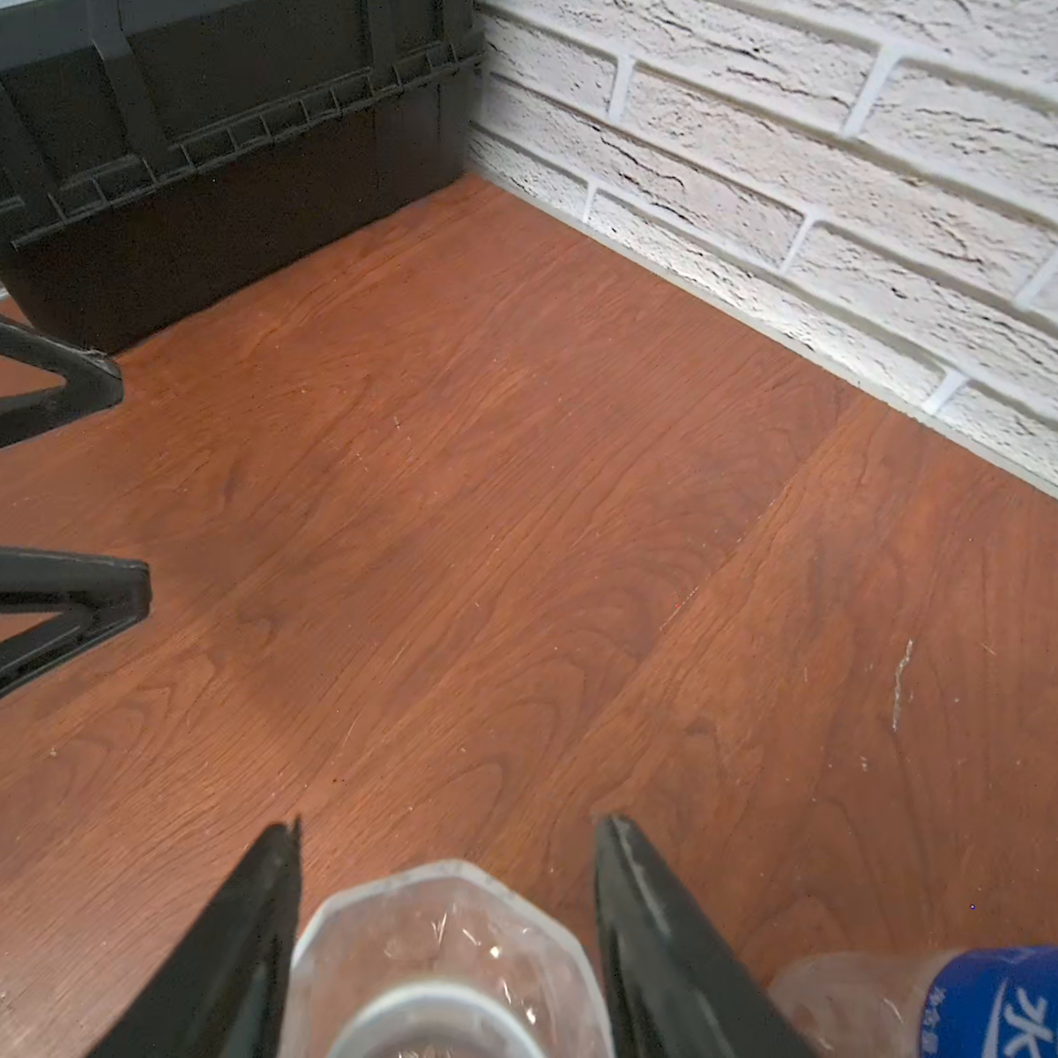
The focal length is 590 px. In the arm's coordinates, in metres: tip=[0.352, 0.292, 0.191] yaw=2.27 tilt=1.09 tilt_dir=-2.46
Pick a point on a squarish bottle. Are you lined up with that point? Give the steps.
Squarish bottle: at (1007, 1001)
Going straight down, the gripper lands at: (441, 935)
Error right in the picture: about 0.142 m
Error up in the picture: about -0.018 m
Picture right, in the arm's axes = (cos(yaw), sin(yaw)) = (cos(2.27), sin(2.27)) = (-0.644, 0.765)
Picture up, in the arm's axes = (-sin(yaw), cos(yaw)) = (-0.765, -0.644)
Move = error right * picture right + error up * picture up = 0.142 * (-0.644, 0.765) + (-0.018) * (-0.765, -0.644) = (-0.078, 0.120) m
Goal = tip + move = (0.352, 0.292) + (-0.078, 0.120) = (0.274, 0.412) m
Length of the move = sqrt((-0.078)^2 + 0.120^2) = 0.143 m
Lined up (within 0.02 m)? 0.143 >= 0.02, so no
